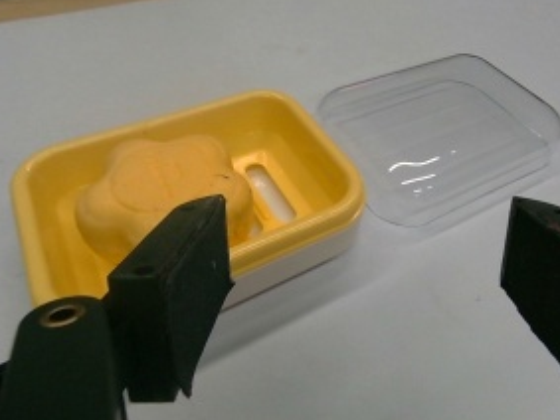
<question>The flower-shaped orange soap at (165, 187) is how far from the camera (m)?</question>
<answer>Estimated at 0.165 metres.</answer>
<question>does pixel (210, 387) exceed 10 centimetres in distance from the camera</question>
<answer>Yes</answer>
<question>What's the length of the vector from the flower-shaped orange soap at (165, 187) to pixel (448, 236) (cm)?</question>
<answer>~13.3 centimetres</answer>
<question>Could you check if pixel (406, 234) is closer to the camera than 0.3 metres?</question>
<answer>Yes</answer>
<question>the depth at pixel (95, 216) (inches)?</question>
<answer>Depth: 6.3 inches.</answer>
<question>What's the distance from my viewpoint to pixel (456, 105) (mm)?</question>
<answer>Somewhere near 272 millimetres.</answer>
